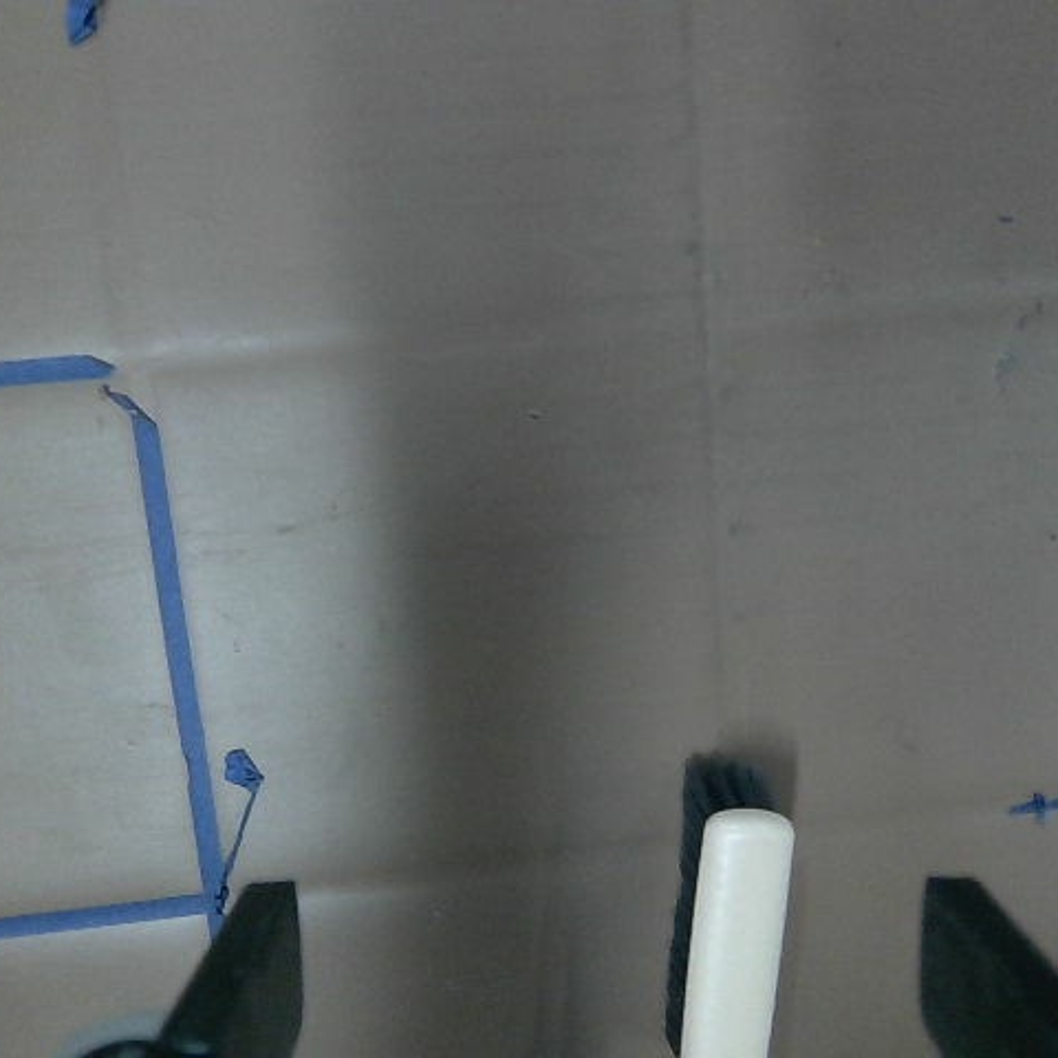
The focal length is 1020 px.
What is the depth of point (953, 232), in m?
0.443
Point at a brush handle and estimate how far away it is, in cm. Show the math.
Pixel: (746, 854)
Endpoints: (693, 930), (781, 940)
Span in the image = √((781 − 693)² + (940 − 930)²) = 89 px
Physical span ≈ 3.8 cm
Distance from the camera = focal length × physical span ÷ span in the image = 1020 × 3.8 ÷ 89 = 43.6 cm
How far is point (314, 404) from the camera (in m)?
0.428
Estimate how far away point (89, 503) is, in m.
0.426
